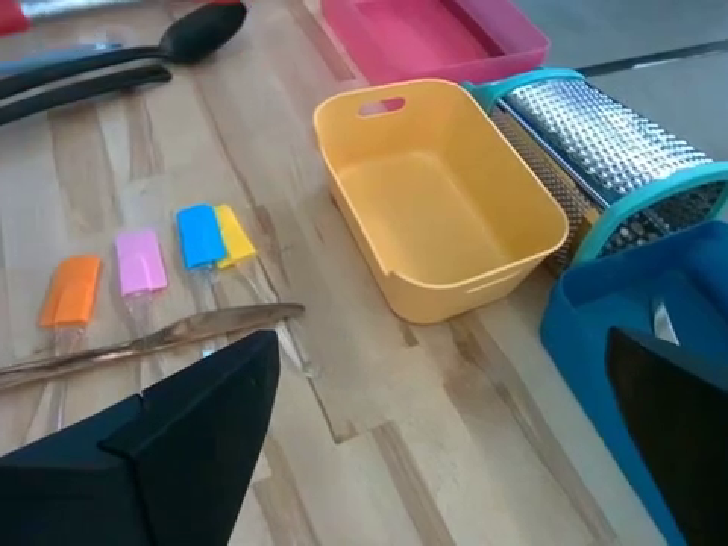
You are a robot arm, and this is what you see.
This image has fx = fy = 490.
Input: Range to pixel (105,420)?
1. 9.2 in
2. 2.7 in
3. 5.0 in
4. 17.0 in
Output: 2.
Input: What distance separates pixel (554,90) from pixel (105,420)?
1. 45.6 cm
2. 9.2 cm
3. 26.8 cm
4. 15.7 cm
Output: 1.
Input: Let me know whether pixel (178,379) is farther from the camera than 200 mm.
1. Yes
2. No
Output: 2.
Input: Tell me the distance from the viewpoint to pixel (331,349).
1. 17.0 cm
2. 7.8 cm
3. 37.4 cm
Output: 3.
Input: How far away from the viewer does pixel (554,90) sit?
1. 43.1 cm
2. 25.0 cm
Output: 1.
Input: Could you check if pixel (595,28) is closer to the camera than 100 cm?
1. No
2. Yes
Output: 1.
